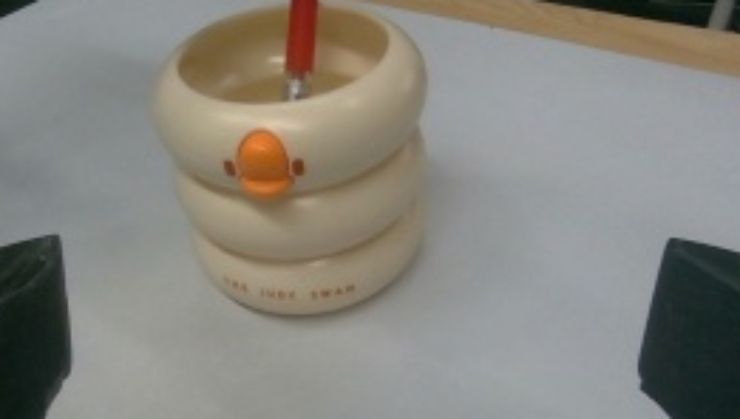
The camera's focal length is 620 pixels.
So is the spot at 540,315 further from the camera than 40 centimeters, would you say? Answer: no
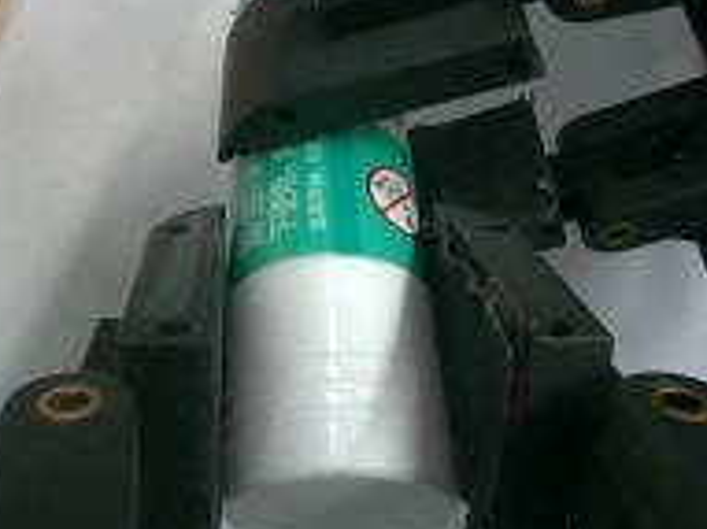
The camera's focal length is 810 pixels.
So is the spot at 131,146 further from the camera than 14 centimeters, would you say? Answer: yes
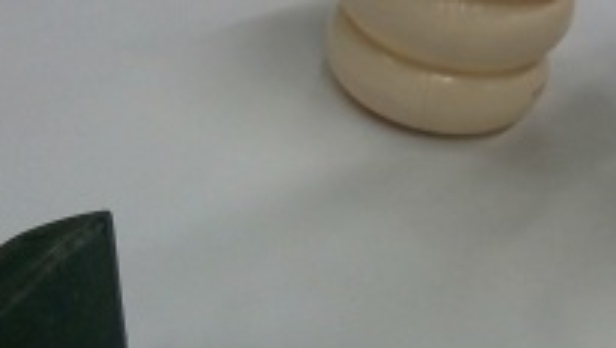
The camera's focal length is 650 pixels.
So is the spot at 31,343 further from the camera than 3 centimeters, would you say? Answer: yes
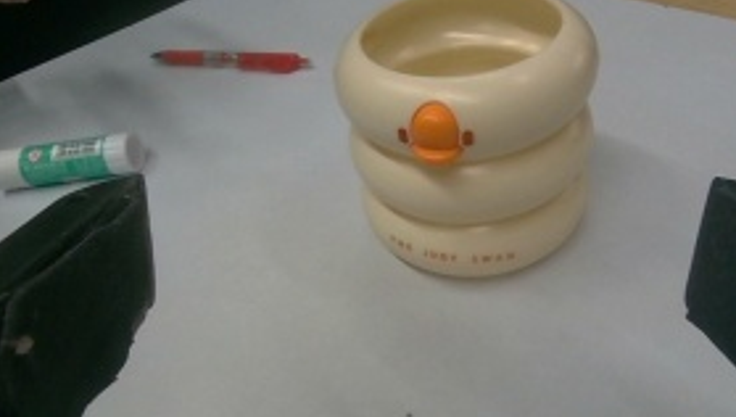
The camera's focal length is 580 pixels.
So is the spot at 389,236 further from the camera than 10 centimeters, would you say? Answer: yes
